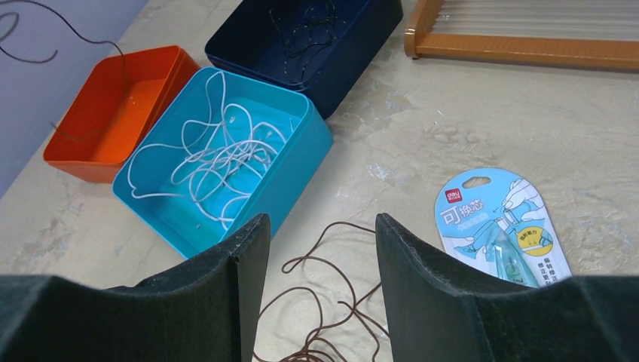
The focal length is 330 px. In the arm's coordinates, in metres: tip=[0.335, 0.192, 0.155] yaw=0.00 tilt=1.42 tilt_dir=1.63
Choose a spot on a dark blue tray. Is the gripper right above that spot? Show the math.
Dark blue tray: pixel (245, 45)
Where the gripper would land: (388, 285)
Gap right in the image ~ -0.158 m
Gap up in the image ~ 0.329 m
Image right, in the arm's axes = (cos(yaw), sin(yaw)) = (cos(0.00), sin(0.00)) = (1.000, 0.000)
Image up, in the arm's axes = (-sin(yaw), cos(yaw)) = (0.000, 1.000)
Move = gap right * image right + gap up * image up = -0.158 * (1.000, 0.000) + 0.329 * (0.000, 1.000) = (-0.158, 0.329) m
Goal = tip + move = (0.335, 0.192) + (-0.158, 0.329) = (0.177, 0.521) m
Distance to move = sqrt((-0.158)**2 + 0.329**2) = 0.365 m
Lined up (within 0.02 m)? 0.365 >= 0.02, so no
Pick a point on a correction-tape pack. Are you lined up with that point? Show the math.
Correction-tape pack: pixel (496, 229)
Where the gripper would land: (388, 285)
Gap right in the image ~ 0.089 m
Gap up in the image ~ 0.034 m
Image right, in the arm's axes = (cos(yaw), sin(yaw)) = (cos(0.00), sin(0.00)) = (1.000, 0.000)
Image up, in the arm's axes = (-sin(yaw), cos(yaw)) = (0.000, 1.000)
Move = gap right * image right + gap up * image up = 0.089 * (1.000, 0.000) + 0.034 * (0.000, 1.000) = (0.089, 0.034) m
Goal = tip + move = (0.335, 0.192) + (0.089, 0.034) = (0.424, 0.226) m
Distance to move = sqrt(0.089**2 + 0.034**2) = 0.095 m
Lined up (within 0.02 m)? 0.095 >= 0.02, so no
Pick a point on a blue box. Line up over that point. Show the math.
Blue box: pixel (280, 107)
Where the gripper would land: (388, 285)
Gap right in the image ~ -0.100 m
Gap up in the image ~ 0.205 m
Image right, in the arm's axes = (cos(yaw), sin(yaw)) = (cos(0.00), sin(0.00)) = (1.000, 0.000)
Image up, in the arm's axes = (-sin(yaw), cos(yaw)) = (0.000, 1.000)
Move = gap right * image right + gap up * image up = -0.100 * (1.000, 0.000) + 0.205 * (0.000, 1.000) = (-0.100, 0.205) m
Goal = tip + move = (0.335, 0.192) + (-0.100, 0.205) = (0.235, 0.397) m
Distance to move = sqrt((-0.100)**2 + 0.205**2) = 0.228 m
Lined up before moving (within 0.02 m)? 0.228 >= 0.02, so no
